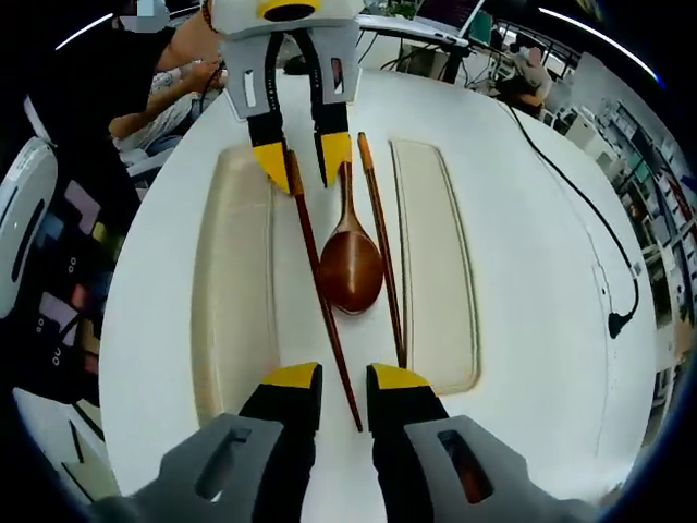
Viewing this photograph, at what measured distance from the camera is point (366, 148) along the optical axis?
0.204 metres

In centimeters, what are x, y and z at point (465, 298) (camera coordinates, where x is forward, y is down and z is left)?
(15.0, 2.6, -8.8)

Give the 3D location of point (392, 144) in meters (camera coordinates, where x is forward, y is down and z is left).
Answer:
(0.219, -0.126, -0.050)

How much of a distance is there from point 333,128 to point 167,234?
168 millimetres

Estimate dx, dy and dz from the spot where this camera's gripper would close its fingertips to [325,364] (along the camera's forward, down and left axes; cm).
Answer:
(0.1, 0.7, 2.4)

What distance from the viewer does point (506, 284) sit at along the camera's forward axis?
0.156 m

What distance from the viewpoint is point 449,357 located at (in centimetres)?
13.2

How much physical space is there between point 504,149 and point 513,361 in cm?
28.9

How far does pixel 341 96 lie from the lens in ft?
0.392

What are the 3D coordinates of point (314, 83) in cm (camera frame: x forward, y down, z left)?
(11.5, -11.6, 2.0)

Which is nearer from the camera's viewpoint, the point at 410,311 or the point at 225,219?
the point at 410,311

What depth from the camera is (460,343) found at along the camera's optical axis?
0.446 feet

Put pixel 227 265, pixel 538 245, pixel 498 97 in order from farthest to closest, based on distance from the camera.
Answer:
pixel 498 97, pixel 538 245, pixel 227 265

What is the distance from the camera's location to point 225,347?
128 mm

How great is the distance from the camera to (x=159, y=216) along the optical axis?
169 mm

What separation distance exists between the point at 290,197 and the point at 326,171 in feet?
0.131

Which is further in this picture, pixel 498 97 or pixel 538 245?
pixel 498 97

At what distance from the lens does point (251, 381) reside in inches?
4.72

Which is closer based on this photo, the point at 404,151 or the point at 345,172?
the point at 345,172

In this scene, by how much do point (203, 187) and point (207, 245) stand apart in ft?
0.233

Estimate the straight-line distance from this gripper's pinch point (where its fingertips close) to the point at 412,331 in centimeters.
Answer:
3.5

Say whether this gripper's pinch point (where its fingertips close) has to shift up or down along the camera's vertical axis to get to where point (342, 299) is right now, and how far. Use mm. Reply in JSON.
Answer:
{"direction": "up", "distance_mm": 34}

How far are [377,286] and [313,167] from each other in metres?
0.128

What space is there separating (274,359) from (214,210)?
0.436 feet

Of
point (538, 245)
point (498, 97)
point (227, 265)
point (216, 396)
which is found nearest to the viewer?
point (216, 396)

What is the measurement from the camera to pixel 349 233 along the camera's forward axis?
146 millimetres

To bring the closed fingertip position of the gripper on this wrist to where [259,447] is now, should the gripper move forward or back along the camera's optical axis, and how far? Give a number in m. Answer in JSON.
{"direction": "back", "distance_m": 0.082}
